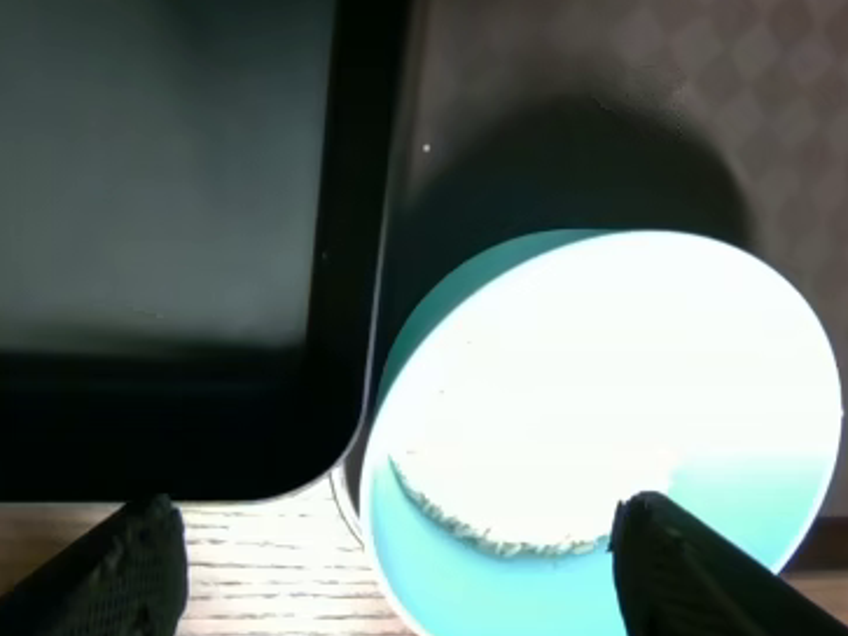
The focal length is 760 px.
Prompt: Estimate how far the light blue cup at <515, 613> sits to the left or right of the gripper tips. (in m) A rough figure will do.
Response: right by 0.03 meters

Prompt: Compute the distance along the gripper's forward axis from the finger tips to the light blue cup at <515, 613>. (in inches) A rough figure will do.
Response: 3 inches

